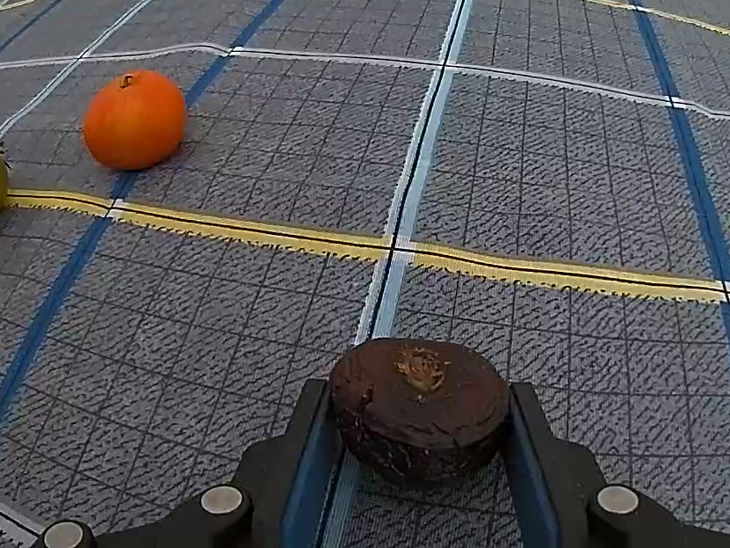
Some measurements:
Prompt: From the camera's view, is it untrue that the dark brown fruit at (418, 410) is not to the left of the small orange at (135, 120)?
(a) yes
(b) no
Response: (b)

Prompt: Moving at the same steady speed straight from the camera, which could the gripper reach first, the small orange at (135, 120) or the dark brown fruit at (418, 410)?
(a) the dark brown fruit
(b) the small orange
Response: (a)

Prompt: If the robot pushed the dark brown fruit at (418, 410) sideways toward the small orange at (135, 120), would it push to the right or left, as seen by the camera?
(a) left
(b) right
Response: (a)

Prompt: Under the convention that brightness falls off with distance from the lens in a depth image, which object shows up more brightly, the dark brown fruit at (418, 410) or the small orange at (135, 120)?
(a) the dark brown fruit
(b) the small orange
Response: (a)

